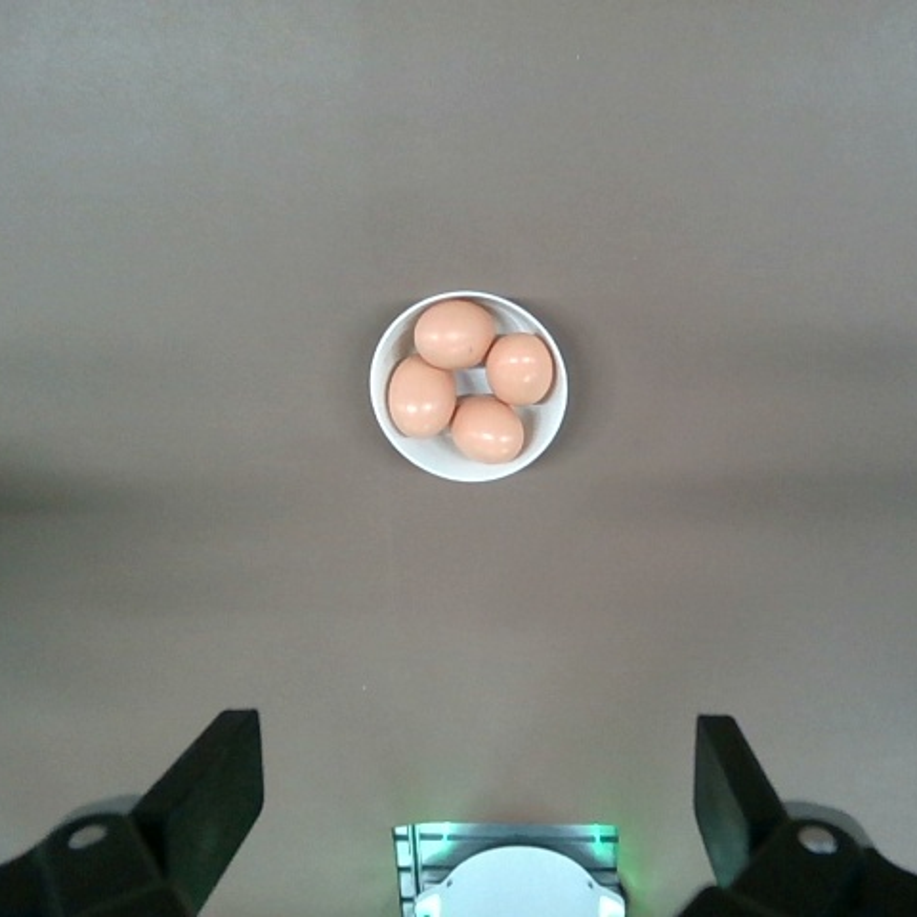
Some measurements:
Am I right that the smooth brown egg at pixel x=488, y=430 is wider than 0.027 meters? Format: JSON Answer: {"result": true}
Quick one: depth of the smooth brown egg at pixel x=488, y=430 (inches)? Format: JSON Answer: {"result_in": 18.0}
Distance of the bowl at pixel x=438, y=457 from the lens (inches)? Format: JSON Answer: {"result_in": 18.6}
